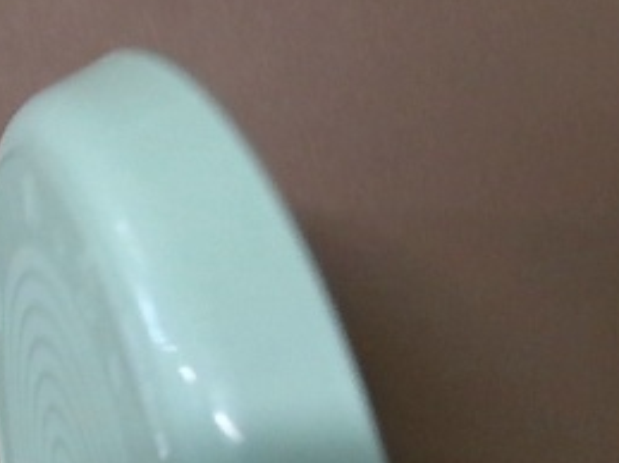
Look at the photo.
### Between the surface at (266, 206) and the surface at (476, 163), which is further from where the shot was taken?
surface at (476, 163)

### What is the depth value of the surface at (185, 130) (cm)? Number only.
12.4

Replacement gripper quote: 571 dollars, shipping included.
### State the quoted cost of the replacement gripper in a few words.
571 dollars

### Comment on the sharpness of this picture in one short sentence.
The picture is soft and somewhat blurry, with little fine detail.

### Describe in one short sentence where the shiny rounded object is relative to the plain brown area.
The shiny rounded object is to the left of the plain brown area.

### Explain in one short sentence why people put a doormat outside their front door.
A doormat lets people wipe dirt off their shoes before going inside.

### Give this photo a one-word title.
Mint

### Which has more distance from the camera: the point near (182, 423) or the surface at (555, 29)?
surface at (555, 29)

